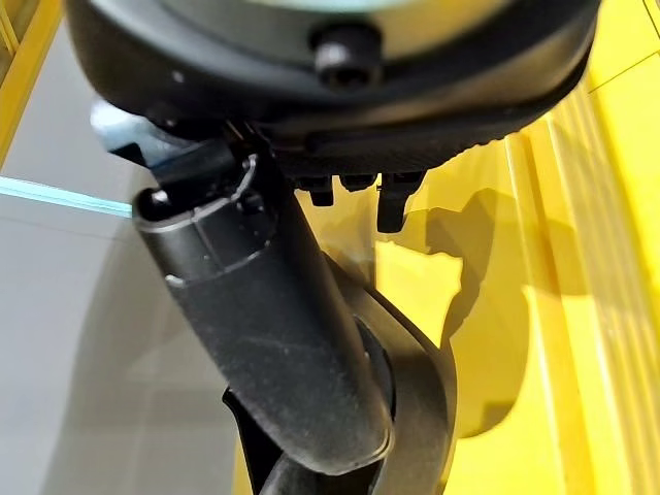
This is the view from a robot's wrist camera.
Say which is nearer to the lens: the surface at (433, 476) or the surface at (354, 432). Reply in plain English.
Pretty sure it's the surface at (354, 432).
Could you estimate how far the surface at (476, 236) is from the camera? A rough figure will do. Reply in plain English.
Around 5 inches.
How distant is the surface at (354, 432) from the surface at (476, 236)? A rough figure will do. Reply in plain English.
That's roughly 4 inches.
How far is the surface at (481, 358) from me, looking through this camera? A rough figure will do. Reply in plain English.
Close to 5 inches.
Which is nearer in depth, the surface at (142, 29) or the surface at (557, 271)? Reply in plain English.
The surface at (142, 29) sits closer.
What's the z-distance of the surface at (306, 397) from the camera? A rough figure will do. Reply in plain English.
About 3 inches from the camera.
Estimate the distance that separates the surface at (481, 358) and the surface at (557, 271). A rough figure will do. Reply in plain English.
They're about 2 inches apart.
